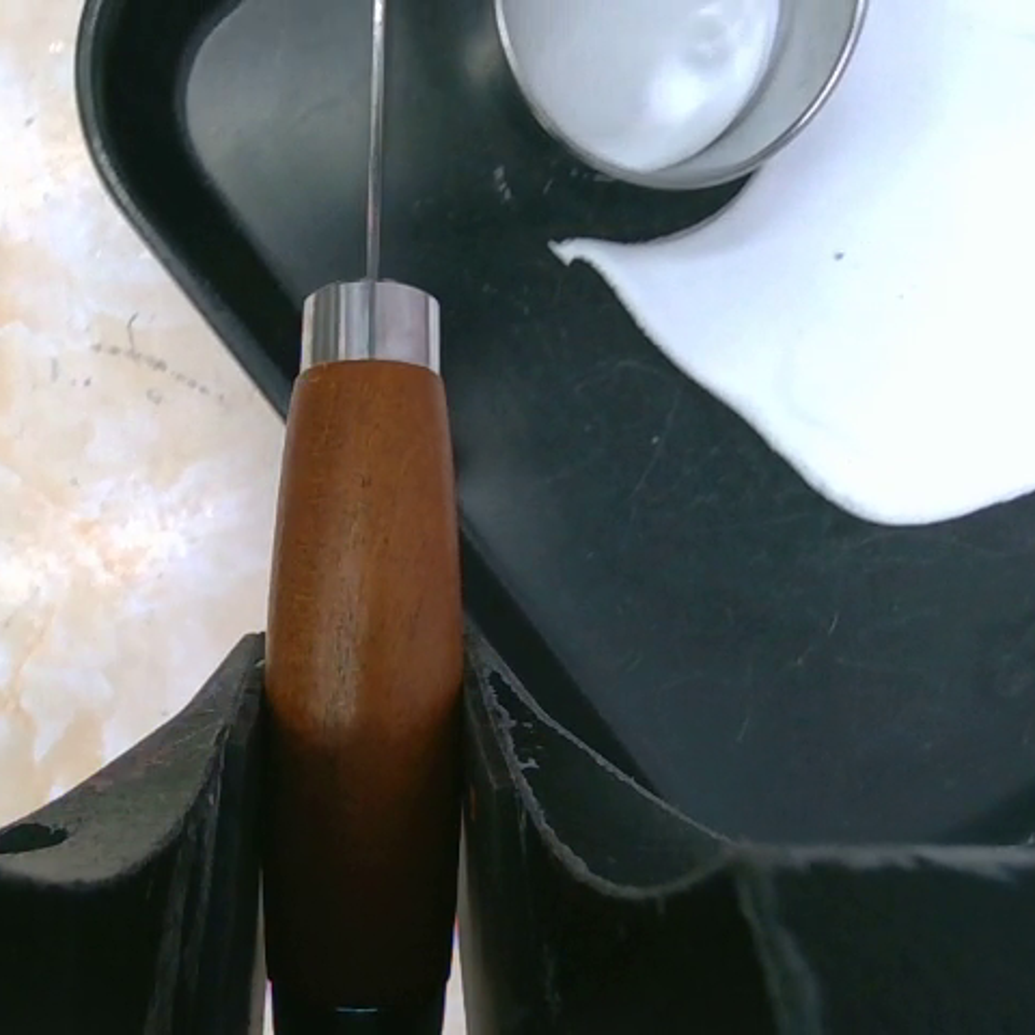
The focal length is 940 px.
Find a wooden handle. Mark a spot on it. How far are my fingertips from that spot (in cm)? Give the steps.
Where the fingertips would meet: at (370, 653), depth: about 14.9 cm
Wooden handle: at (365, 619), depth: about 11.0 cm
Ahead = object depth - fingertip depth = 11.0 - 14.9 = -3.9 cm
Right of the fingertips: about 0.0 cm
Down from the fingertips: about -0.9 cm
Total distance = sqrt(ahead^2 + right^2 + down^2) = sqrt((-3.9)^2 + 0.0^2 + (-0.9)^2) = 4.0 cm
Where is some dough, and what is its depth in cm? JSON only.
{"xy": [930, 302], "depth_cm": 21.6}
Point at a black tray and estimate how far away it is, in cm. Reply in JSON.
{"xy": [1008, 673], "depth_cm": 26.0}
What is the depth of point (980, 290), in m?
0.21
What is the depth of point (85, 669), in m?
0.24
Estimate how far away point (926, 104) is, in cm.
20.4
